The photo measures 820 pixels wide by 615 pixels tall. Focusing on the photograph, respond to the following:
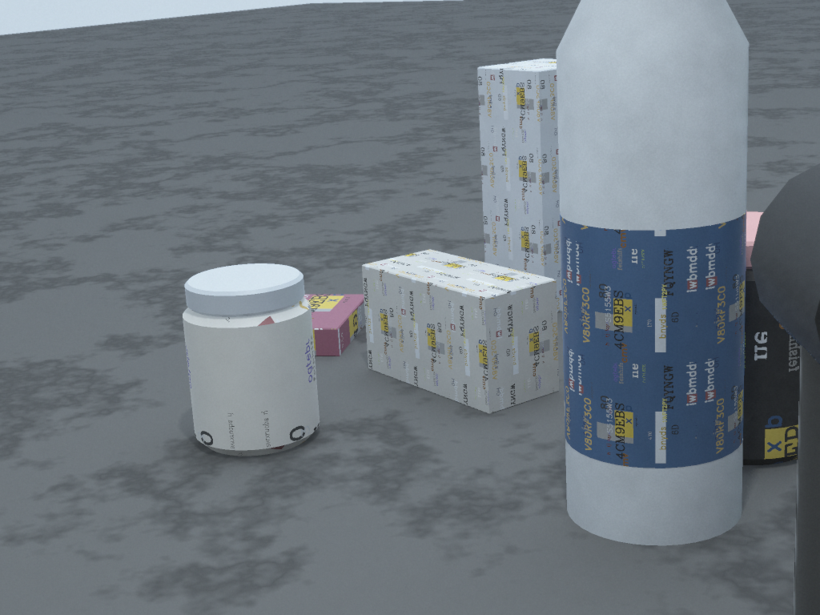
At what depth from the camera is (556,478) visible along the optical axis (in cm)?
71.4

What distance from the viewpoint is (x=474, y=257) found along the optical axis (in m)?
1.22

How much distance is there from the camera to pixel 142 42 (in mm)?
4523

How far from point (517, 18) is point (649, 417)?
4224mm

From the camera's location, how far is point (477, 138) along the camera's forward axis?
1.94m

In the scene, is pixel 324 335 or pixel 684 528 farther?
pixel 324 335

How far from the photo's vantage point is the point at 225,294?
742 mm

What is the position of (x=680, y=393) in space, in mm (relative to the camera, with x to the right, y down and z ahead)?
(125, 40, 609)

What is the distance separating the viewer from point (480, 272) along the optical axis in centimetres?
85.5

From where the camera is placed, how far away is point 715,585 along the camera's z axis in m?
0.59

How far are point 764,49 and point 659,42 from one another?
2.64m

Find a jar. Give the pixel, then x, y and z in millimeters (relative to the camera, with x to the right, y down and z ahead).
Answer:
[251,359], at (-91, 29, 748)

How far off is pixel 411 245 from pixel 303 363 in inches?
20.68

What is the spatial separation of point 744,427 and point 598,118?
21.3cm

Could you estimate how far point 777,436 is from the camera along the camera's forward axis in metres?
0.71

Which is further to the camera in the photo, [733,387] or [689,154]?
[733,387]

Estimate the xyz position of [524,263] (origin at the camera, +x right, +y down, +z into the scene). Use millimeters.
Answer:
(90, -34, 1023)

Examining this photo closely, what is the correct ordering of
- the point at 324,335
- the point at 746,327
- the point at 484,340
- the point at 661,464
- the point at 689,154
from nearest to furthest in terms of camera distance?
the point at 689,154 < the point at 661,464 < the point at 746,327 < the point at 484,340 < the point at 324,335
